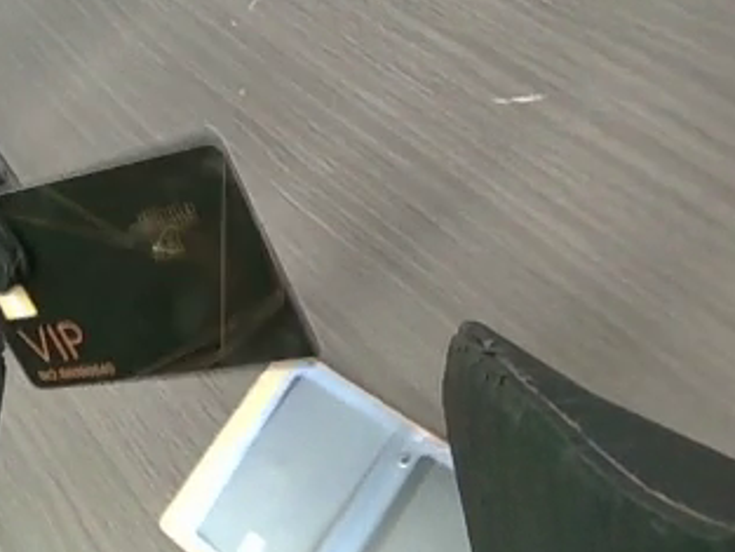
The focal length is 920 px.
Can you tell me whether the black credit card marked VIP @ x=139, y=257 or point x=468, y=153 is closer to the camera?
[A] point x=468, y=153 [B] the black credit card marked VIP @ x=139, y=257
[B]
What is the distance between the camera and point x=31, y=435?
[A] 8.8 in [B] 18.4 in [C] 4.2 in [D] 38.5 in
[B]
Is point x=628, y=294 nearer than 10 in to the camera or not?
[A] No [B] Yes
[A]
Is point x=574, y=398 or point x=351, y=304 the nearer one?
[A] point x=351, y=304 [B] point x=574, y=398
[B]
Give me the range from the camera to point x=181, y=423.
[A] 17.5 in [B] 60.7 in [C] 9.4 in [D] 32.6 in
[A]
